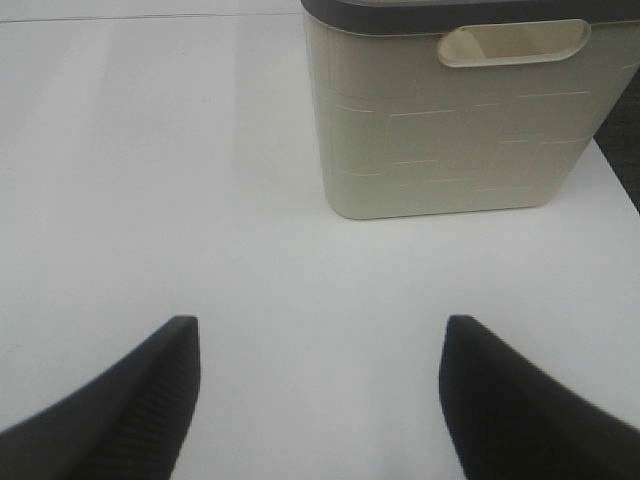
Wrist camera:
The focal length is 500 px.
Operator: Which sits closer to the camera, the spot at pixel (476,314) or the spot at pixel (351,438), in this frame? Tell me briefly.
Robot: The spot at pixel (351,438), I think.
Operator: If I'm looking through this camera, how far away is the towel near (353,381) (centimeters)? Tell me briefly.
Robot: I don't see any towel in this image.
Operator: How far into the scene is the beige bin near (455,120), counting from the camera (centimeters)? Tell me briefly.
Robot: 35.3cm, roughly.
